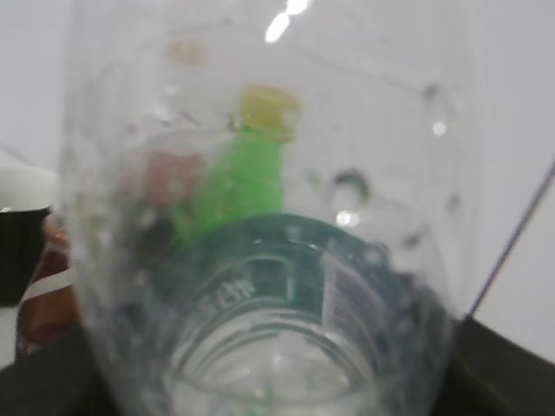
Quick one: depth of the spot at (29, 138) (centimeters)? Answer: 51.0 cm
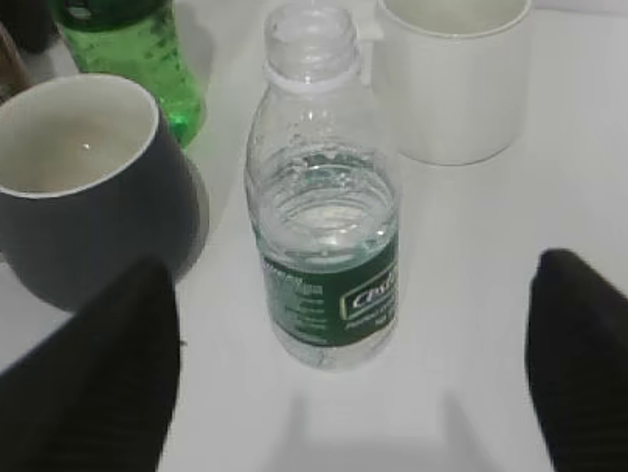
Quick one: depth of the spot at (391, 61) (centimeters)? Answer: 37.9 cm
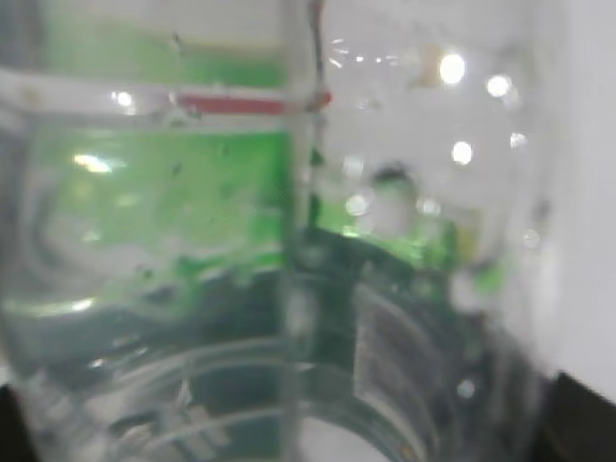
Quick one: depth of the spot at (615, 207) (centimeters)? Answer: 31.2 cm
